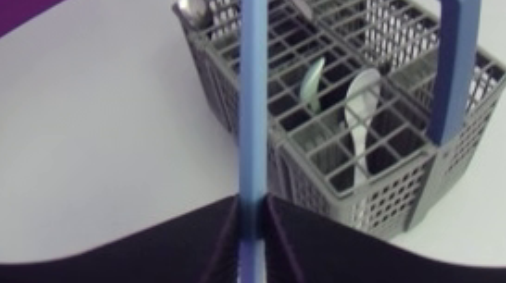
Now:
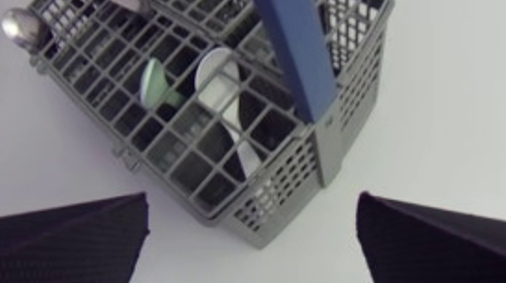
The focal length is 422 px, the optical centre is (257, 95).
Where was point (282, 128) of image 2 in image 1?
[408, 147]
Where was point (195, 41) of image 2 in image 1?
[351, 61]
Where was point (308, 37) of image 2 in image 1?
[466, 66]
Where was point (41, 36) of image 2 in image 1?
[205, 19]
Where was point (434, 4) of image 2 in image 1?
out of view
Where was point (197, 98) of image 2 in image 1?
[346, 104]
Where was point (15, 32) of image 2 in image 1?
[184, 6]
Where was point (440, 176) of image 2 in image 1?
[503, 247]
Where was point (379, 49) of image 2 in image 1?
[488, 115]
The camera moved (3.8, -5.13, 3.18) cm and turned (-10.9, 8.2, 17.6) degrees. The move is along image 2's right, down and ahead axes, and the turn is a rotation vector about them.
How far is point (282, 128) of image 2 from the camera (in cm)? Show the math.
In image 1: (408, 147)
Lens distortion: too large to triangulate
Depth: about 19.2 cm
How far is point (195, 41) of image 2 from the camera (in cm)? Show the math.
In image 1: (351, 61)
Lens distortion: small
Without the rotation = (351, 61) rotated by (10.9, -8.2, -17.6) degrees = (265, -38)
Parallax in y = -38 - 41 = -79 px
Pixels from centre = -38 - 95 = -133 px
Depth = (focal length * move down - pixels from centre * move ahead) / parallax = (422 * (-5.13) - (-133) * 3.18) / (-79) = (-2164.86 - (-422.94)) / (-79) = -1741.92 / (-79) = 22.0 cm
